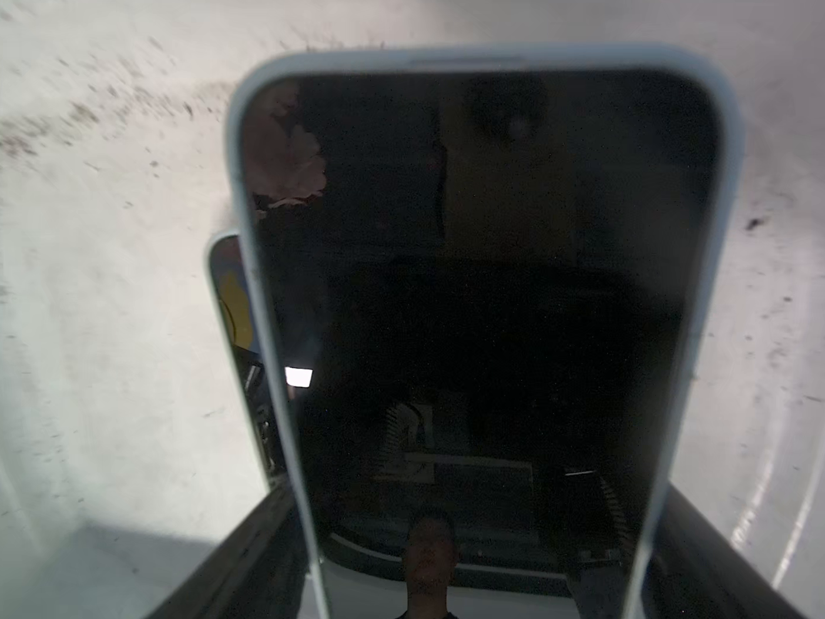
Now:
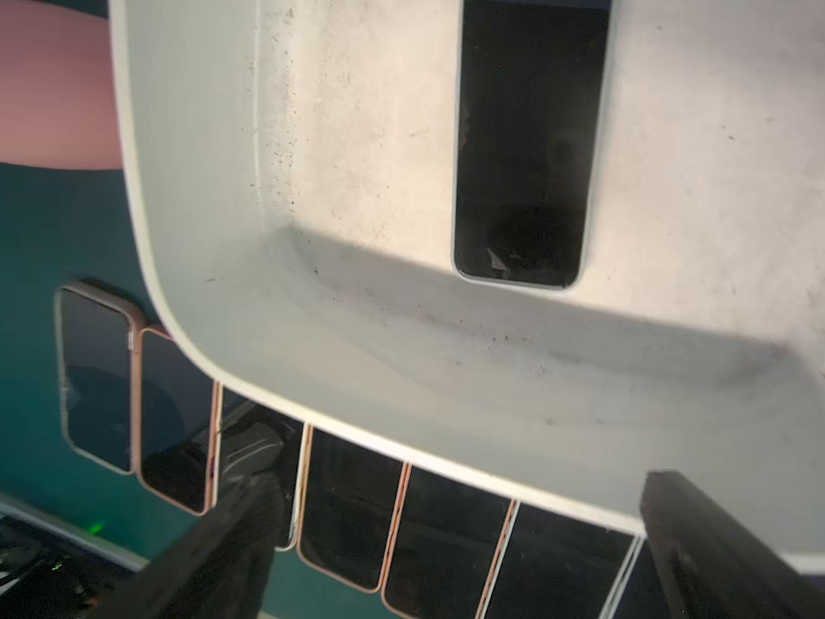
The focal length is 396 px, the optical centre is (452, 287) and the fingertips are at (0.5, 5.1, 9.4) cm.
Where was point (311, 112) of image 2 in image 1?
[70, 400]
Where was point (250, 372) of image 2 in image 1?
out of view
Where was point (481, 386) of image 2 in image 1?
out of view
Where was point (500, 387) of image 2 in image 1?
out of view
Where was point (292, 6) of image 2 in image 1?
[1, 282]
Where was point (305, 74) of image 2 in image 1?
[47, 358]
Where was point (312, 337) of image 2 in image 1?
out of view
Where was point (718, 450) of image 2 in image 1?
out of view
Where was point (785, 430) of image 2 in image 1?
out of view
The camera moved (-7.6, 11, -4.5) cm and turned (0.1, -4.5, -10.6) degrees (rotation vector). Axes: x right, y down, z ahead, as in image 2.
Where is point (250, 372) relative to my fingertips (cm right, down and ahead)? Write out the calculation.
Match in image 1: out of view, so can't triangulate
Depth ≈ 19.2 cm
Right of the camera ≈ -9.8 cm
Down from the camera ≈ 3.8 cm
From the fingertips = (right, down, depth) - fingertips = (-9.8, 3.8, 19.2) - (0.5, 5.1, 9.4) = (-10.3, -1.3, 9.8) cm
Would the fingertips close on that exact spot? no
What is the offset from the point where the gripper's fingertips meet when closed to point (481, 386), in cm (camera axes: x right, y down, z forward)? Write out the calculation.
Match in image 1: out of view, so can't triangulate
Depth ≈ 21.5 cm
Right of the camera ≈ 1.6 cm
Down from the camera ≈ 5.0 cm
From the fingertips = (right, down, depth) - fingertips = (1.6, 5.0, 21.5) - (0.5, 5.1, 9.4) = (1.1, -0.1, 12.1) cm
Would the fingertips close on that exact spot? no
